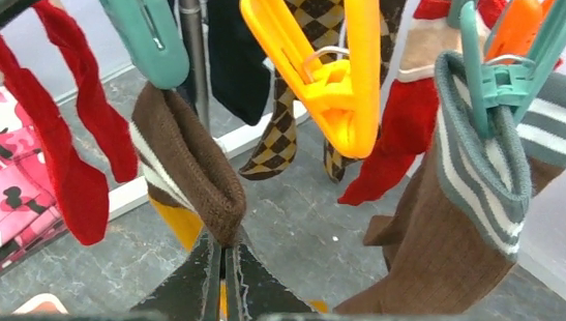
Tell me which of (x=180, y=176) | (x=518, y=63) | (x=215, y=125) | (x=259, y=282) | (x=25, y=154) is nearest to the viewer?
(x=259, y=282)

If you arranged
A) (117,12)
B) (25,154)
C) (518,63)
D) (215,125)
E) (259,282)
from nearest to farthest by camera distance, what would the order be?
(259,282) → (117,12) → (518,63) → (25,154) → (215,125)

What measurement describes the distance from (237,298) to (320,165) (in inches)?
22.82

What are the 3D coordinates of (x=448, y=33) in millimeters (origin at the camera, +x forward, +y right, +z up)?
(310, 106, 82)

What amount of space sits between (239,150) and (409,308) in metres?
0.42

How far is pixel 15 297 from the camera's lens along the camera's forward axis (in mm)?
505

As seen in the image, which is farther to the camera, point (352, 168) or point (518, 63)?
point (352, 168)

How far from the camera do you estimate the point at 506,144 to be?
0.569 feet

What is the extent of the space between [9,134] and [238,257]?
65.0 centimetres

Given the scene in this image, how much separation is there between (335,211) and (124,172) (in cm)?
31.1

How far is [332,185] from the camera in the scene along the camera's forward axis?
63.9cm

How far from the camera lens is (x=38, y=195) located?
1.833 feet

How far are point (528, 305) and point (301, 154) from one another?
13.25 inches

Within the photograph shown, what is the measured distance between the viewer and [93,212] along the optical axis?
354mm

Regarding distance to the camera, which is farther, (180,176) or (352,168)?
(352,168)

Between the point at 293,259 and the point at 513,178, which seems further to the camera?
the point at 293,259

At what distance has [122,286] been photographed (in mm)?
525

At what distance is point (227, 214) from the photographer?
128mm

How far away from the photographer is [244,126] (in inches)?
26.65

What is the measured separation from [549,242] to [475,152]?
0.47 m

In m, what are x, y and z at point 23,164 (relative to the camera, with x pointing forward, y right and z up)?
(0.585, -0.363, -0.004)

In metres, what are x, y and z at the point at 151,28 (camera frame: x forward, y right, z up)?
(0.126, -0.038, 0.038)

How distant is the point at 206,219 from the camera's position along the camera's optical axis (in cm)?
13.3
